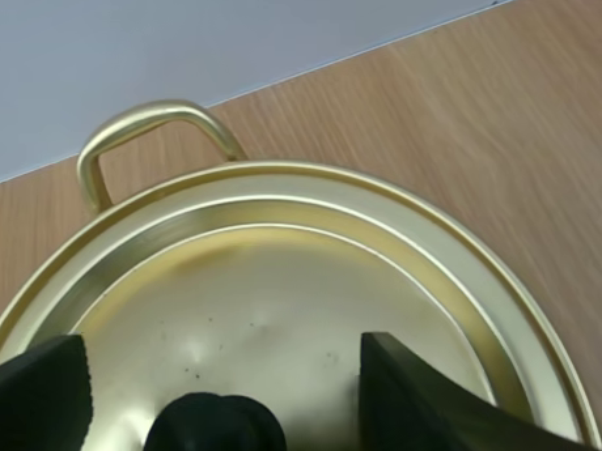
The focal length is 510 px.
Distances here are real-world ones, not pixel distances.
For the log: distance between pixel (441, 143) and pixel (322, 382)?
=> About 14.4cm
which is deeper pixel (338, 73) or pixel (100, 11)
=> Pixel (338, 73)
Tell me how far it is between pixel (398, 288) and pixel (291, 229).
=> About 3.4cm
Is pixel (85, 277) at a shallower depth than pixel (441, 143)? Yes or no?
=> Yes
How far into the scene is pixel (398, 288), counting from the camera?
=> About 13.8cm
Say the depth of pixel (322, 382).
=> About 12.9cm
Depth to pixel (291, 229), please.
=> About 14.8cm
